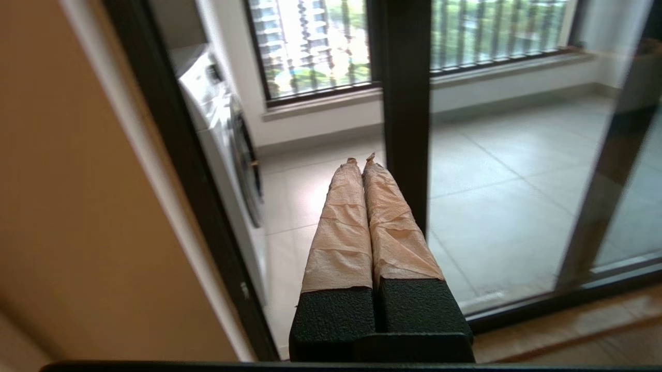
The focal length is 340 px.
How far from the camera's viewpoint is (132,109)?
48.8 centimetres

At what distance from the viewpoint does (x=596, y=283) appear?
1069 millimetres

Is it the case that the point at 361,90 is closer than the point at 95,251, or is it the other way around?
the point at 95,251

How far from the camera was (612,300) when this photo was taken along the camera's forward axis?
3.615 ft

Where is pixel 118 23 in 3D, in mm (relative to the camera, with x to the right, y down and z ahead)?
(-289, -228, 455)

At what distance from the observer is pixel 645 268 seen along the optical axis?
3.504 feet

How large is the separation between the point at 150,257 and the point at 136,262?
24 mm

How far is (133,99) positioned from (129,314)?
39.3cm

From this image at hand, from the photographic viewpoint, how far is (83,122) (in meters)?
0.434

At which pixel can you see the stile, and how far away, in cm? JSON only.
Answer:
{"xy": [405, 103], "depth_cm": 60.5}

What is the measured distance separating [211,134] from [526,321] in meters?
1.127

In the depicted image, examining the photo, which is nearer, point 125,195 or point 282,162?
point 125,195

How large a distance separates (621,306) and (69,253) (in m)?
1.484

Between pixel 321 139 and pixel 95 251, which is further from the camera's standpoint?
pixel 321 139

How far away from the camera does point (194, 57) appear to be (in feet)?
3.452

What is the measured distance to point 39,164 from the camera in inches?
17.83

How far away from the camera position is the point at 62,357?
0.647m

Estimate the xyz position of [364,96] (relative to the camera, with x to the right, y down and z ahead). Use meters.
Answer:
(0.226, -0.639, 2.274)
